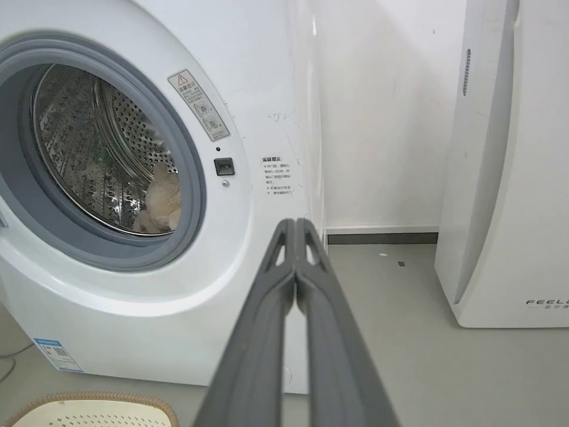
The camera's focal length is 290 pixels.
- closer: the spot at (235, 19) or the spot at (338, 122): The spot at (235, 19).
- the spot at (73, 216) range from camera: 52.5cm.
- est. distance the spot at (102, 105) to the spot at (338, 122): 56.2cm.
